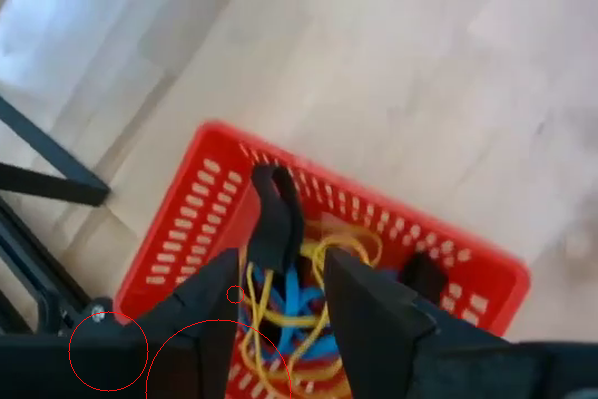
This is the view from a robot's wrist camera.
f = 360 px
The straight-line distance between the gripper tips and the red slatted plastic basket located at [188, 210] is 9.8 cm.
